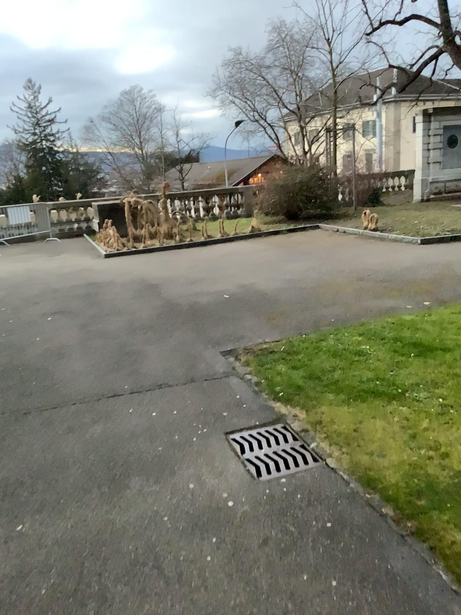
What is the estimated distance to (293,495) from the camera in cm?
242

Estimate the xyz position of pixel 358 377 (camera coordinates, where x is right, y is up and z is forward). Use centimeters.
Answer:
(90, -54, 360)

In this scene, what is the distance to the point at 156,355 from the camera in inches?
174

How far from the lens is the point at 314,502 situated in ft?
7.72

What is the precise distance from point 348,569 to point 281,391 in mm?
1651

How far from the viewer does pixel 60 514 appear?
94.1 inches

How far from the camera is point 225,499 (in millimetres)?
2430

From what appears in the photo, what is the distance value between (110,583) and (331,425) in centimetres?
153

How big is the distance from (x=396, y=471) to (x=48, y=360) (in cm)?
306

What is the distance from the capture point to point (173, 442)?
9.80 ft

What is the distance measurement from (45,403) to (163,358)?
1.09 m

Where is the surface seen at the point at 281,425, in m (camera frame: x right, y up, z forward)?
(0.31, -0.76, 3.11)

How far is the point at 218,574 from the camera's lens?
6.50 feet

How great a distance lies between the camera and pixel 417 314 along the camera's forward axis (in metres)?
4.88

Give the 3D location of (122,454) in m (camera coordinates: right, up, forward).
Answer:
(-0.60, -0.86, 2.88)

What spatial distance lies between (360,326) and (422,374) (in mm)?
1195

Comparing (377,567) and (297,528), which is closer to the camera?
(377,567)

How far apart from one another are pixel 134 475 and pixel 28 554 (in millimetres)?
646

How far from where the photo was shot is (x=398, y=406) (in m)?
3.12
